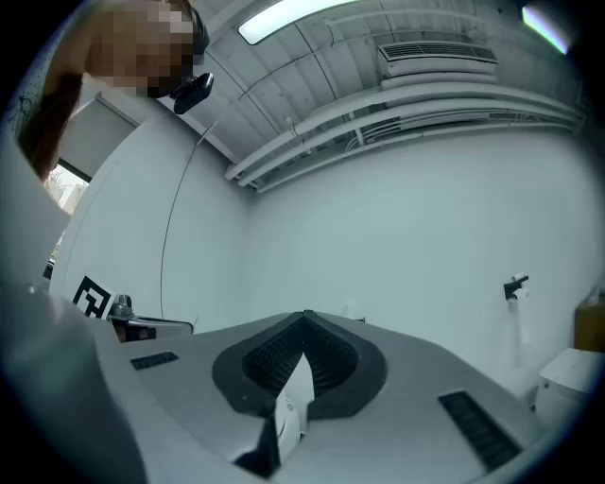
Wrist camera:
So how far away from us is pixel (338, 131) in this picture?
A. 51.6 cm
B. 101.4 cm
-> B
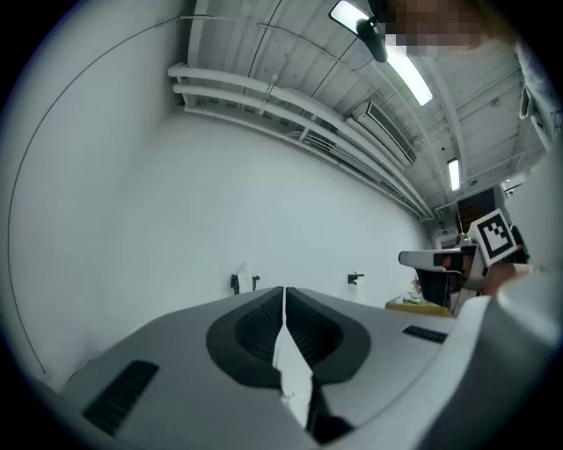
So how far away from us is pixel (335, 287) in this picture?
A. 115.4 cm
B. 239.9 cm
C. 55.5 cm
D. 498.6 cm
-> A
